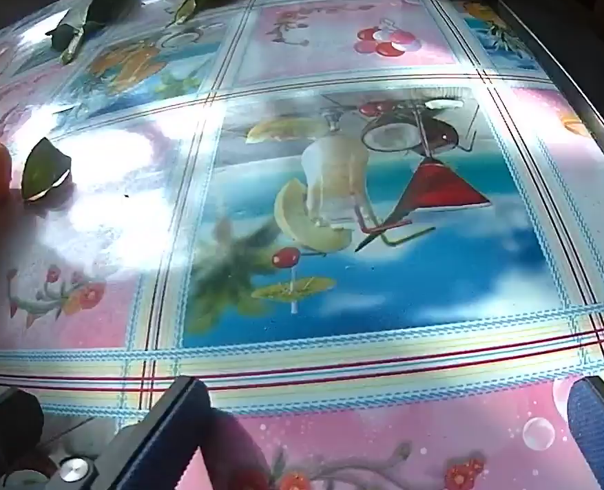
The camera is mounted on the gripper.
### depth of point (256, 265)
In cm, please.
14.6 centimeters.

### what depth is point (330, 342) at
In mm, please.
123 millimeters.

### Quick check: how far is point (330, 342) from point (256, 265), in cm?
4.0 centimeters.

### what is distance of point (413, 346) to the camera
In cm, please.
11.8 centimeters.

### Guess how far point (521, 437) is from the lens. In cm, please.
9.4 centimeters.

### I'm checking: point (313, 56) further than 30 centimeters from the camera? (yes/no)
No.

